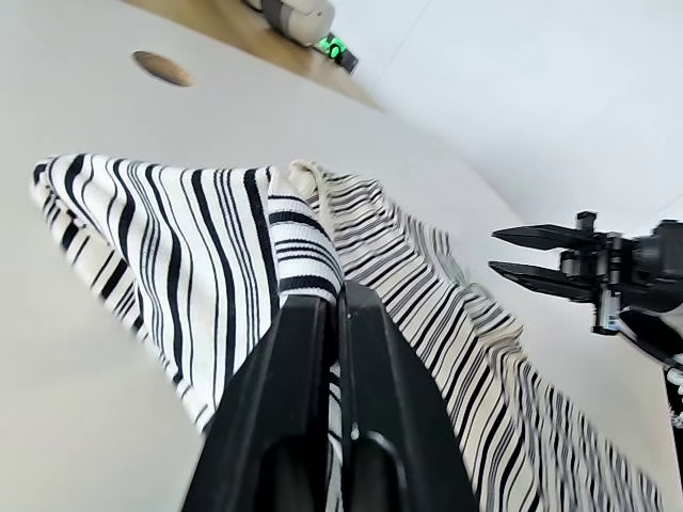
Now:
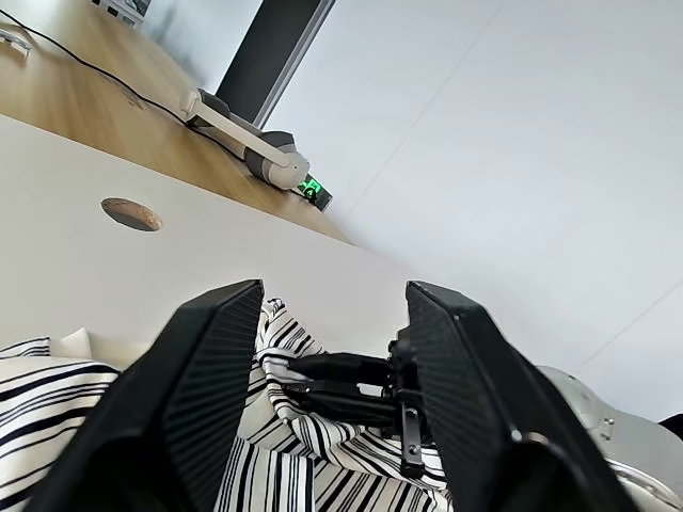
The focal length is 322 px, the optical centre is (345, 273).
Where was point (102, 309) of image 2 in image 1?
[163, 158]
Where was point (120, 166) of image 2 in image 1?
[138, 17]
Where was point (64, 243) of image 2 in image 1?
[112, 96]
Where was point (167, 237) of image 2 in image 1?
[197, 93]
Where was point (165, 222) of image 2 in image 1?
[195, 78]
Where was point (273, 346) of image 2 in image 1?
[316, 199]
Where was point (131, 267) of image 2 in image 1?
[176, 122]
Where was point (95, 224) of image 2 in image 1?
[133, 78]
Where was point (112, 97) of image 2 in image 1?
out of view
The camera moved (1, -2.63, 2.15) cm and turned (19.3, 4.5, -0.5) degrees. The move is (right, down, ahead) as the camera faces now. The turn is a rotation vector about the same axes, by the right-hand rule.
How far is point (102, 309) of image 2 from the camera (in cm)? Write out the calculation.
Same point in image 1: (163, 158)
Lens distortion: small
With the camera's turn undone = (163, 158) rotated by (-19.3, -4.5, 0.5) degrees = (141, 267)
Disparity in y = 267 − 309 = -42 px
Pixels from centre = 267 − 273 = -6 px
Depth = (focal length × move down − pixels from centre × move ahead) / disparity = (322 × (-2.63) − (-6) × 2.15) / (-42) = (-846.86 − (-12.9)) / (-42) = -833.96 / (-42) = 19.9 cm
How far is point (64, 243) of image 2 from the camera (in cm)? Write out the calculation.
Same point in image 1: (112, 96)
Lens distortion: small
With the camera's turn undone = (112, 96) rotated by (-19.3, -4.5, 0.5) degrees = (103, 211)
Disparity in x = 103 − 64 = 39 px
Pixels from centre = 103 − 345 = -242 px
Depth = (focal length × move right − pixels from centre × move ahead) / disparity = (322 × 1 − (-242) × 2.15) / 39 = (322 − (-520.3)) / 39 = 842.3 / 39 = 21.6 cm
